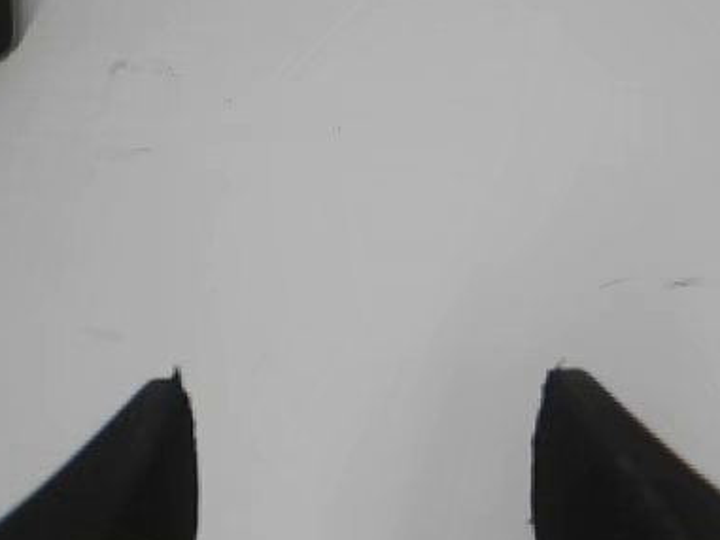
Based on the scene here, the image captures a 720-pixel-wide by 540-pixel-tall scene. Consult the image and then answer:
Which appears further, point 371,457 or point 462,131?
point 462,131

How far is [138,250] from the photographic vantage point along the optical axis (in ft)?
1.245

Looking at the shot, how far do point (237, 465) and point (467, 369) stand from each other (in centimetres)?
8.9

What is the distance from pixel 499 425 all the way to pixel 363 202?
0.362ft

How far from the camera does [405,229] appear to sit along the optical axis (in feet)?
1.218

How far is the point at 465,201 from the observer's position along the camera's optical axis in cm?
37.5

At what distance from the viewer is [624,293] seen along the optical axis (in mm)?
343

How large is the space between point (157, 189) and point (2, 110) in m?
0.091

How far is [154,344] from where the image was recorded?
1.169 ft

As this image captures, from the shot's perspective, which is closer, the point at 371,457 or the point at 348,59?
the point at 371,457

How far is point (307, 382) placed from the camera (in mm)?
335

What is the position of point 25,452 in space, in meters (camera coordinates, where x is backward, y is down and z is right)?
(-0.337, 0.065, -0.120)

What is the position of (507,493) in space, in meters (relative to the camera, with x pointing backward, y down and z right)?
(-0.311, 0.075, 0.049)

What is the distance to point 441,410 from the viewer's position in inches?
12.98

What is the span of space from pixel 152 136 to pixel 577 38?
0.193 metres

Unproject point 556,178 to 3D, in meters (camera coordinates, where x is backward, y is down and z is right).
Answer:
(-0.374, -0.037, 0.080)

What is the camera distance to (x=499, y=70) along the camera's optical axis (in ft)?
1.337

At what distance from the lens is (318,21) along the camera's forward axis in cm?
43.8

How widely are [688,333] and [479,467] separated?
0.296 ft

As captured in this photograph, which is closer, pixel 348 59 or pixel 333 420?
pixel 333 420

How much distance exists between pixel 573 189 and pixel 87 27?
0.247 m
